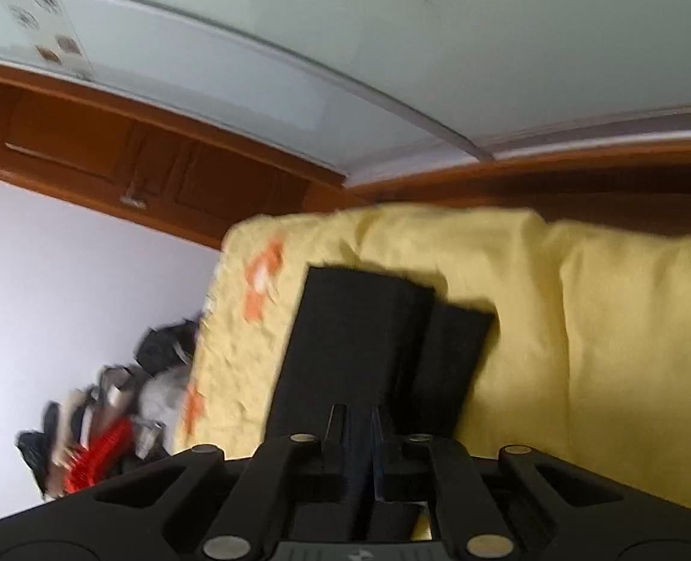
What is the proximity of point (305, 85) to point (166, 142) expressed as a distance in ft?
5.681

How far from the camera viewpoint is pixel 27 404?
79.29 inches

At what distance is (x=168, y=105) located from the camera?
1.175 m

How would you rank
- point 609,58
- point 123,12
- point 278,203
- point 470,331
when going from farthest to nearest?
point 278,203 > point 123,12 > point 609,58 > point 470,331

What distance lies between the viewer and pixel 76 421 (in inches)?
73.82

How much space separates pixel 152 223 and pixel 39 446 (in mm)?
1313

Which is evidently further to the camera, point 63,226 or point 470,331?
point 63,226

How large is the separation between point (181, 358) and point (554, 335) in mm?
2142

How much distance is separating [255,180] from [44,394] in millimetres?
1710

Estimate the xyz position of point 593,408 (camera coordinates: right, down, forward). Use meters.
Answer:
(0.072, 0.036, 0.111)

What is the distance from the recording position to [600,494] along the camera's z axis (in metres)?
0.062

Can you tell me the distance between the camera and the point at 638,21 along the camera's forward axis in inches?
11.33

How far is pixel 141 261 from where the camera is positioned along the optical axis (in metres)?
2.242

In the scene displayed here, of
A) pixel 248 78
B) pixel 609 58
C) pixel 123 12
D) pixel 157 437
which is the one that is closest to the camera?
pixel 609 58

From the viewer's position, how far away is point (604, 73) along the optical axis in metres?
0.394

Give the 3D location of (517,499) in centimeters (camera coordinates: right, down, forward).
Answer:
(3.2, 4.0, 7.2)

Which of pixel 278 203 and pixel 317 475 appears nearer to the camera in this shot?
pixel 317 475

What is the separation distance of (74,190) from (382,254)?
2349mm

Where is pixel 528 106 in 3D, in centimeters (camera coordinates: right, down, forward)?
(24.9, -24.5, 55.1)

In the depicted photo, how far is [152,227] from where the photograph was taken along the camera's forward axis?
2.204 m

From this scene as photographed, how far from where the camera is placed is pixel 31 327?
6.643 feet

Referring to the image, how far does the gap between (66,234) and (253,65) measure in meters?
1.930

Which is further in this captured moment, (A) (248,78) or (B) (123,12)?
(A) (248,78)
